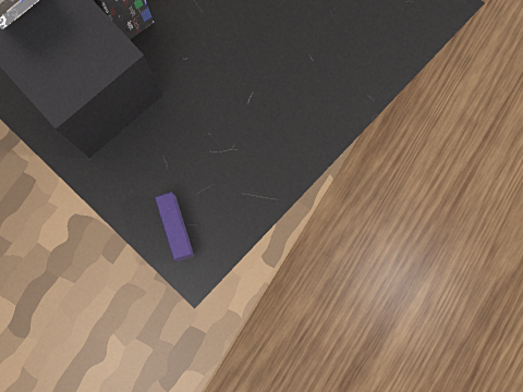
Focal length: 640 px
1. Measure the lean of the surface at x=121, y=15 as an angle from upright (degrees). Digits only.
0
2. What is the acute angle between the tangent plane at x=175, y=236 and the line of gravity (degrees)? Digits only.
90
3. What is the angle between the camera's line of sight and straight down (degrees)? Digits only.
10
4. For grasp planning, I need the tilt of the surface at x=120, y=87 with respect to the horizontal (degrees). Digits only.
90
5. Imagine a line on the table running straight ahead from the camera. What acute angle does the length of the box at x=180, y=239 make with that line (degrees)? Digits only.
18
